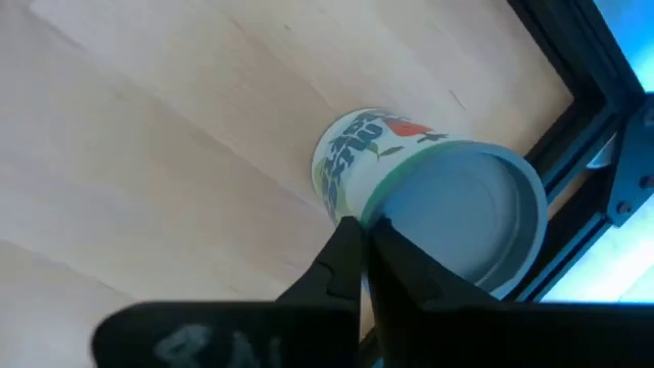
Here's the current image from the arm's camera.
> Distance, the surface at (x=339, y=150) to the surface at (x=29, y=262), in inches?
approx. 5.8 in
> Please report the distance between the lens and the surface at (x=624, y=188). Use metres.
approx. 0.202 m
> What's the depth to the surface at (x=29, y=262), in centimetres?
approx. 14.7 cm
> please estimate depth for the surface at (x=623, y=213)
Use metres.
approx. 0.209 m
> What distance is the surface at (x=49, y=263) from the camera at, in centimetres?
approx. 14.9 cm
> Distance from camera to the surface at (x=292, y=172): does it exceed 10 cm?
yep
